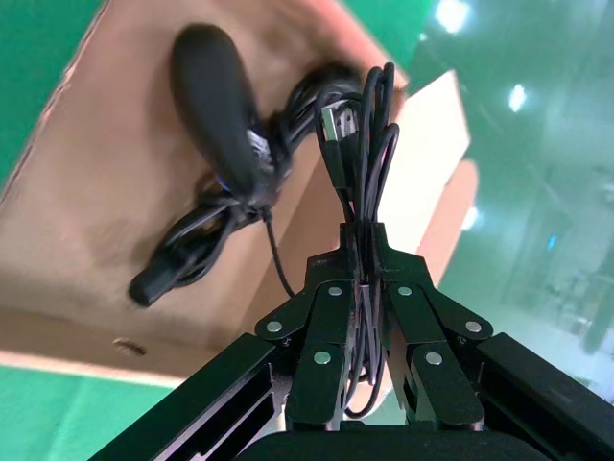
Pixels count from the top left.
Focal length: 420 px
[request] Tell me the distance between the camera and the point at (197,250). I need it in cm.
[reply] Around 26.6 cm.
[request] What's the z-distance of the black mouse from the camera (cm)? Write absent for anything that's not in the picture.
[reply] Around 23.4 cm.
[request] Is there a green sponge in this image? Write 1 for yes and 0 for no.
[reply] 0
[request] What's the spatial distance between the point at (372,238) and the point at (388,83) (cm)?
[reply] Around 5.2 cm.
